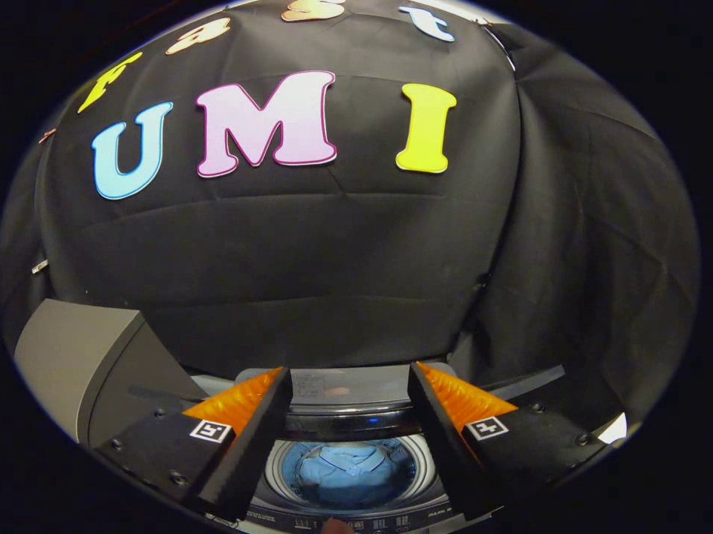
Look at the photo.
Input: I want to know how far the spot at pixel (473, 193) is from the camera.
Output: Approximately 63 cm.
Input: What's the depth of the spot at pixel (425, 108) in this frame?
Output: Approximately 49 cm.
Input: How far are the spot at pixel (248, 162) and the spot at pixel (473, 193) from each other?
Output: Approximately 62 cm.
